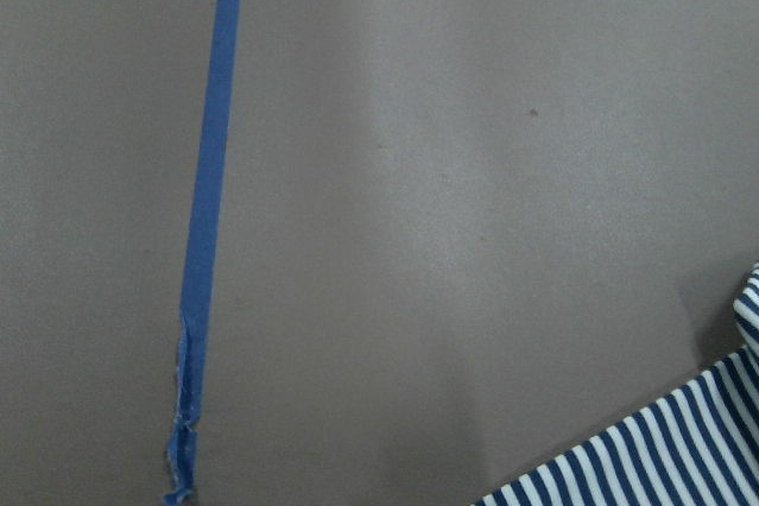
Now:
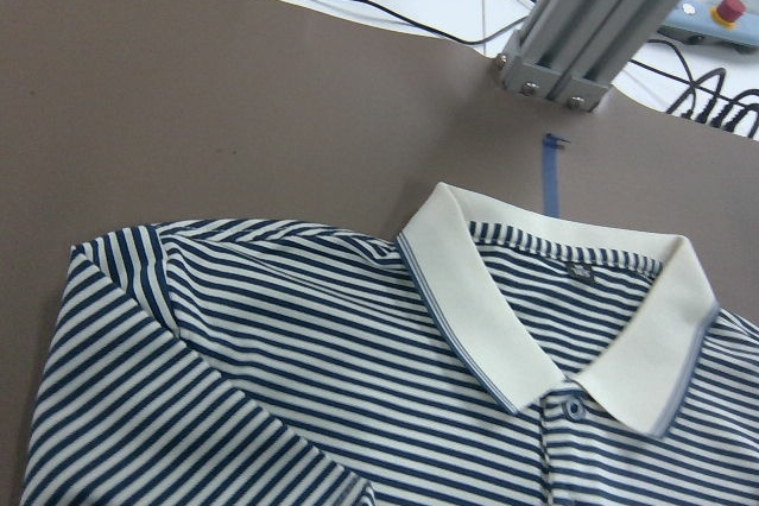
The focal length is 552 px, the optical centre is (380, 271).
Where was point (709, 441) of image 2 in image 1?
out of view
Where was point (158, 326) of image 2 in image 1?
out of view
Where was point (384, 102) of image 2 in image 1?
out of view
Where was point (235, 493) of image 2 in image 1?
out of view
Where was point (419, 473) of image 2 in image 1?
out of view
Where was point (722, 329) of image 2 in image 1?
out of view
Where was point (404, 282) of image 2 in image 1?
out of view
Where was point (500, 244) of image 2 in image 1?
out of view
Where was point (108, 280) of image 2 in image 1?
out of view
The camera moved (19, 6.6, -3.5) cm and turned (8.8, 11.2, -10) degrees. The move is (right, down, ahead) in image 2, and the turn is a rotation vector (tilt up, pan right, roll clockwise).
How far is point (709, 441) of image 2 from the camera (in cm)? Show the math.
Match in image 1: out of view, so can't triangulate
Estimated depth ≈ 27.7 cm
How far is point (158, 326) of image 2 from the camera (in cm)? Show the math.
Match in image 1: out of view, so can't triangulate
Estimated depth ≈ 22.2 cm
